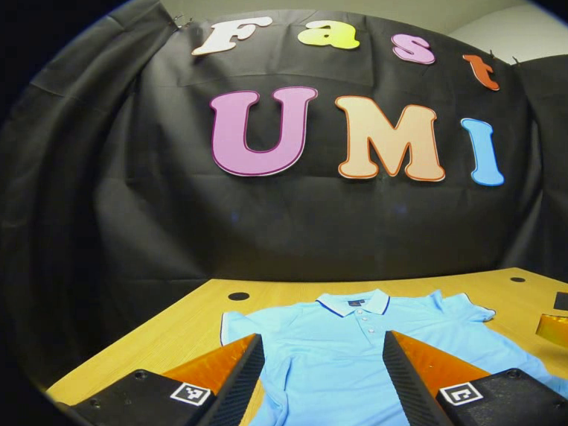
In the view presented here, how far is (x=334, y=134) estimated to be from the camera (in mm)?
625

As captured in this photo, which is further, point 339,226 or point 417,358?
point 339,226

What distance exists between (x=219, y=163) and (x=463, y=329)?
0.721 m

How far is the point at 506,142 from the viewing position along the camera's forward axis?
1.761ft

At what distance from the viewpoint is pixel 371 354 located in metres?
0.264

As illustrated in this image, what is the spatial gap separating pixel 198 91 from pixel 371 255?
0.809m

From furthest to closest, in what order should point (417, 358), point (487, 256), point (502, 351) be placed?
point (487, 256)
point (502, 351)
point (417, 358)

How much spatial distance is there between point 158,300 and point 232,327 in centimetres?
40.5

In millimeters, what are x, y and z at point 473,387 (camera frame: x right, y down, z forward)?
(67, 73, 42)

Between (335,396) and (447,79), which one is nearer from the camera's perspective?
(335,396)

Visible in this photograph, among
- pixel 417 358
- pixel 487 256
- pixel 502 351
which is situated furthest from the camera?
pixel 487 256

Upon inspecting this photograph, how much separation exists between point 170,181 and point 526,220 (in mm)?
1209

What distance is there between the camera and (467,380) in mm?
52

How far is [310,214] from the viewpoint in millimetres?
639

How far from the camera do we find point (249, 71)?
660mm

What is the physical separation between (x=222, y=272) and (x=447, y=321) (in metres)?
0.605

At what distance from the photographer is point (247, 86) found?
657 mm

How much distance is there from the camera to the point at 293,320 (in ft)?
1.336

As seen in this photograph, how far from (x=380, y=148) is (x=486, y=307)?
533mm

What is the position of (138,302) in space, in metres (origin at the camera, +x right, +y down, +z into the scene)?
(-0.494, 0.304, 0.621)

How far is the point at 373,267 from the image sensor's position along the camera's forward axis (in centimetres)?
62.1

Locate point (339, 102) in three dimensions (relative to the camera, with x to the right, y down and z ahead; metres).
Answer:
(0.146, -0.379, 0.628)

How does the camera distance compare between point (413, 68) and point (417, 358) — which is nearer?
point (417, 358)
